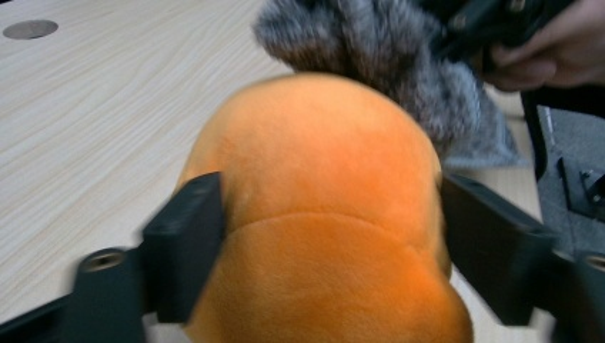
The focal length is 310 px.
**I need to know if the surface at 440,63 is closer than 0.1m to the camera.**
no

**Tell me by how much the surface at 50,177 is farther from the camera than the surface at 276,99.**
roughly 0.113m

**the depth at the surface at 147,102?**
roughly 0.270m

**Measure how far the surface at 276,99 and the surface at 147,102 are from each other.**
roughly 0.220m

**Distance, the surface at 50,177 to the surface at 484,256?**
roughly 0.253m

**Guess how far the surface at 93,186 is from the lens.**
roughly 0.205m

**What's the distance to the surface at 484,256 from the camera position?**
roughly 0.079m

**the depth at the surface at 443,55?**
roughly 0.135m

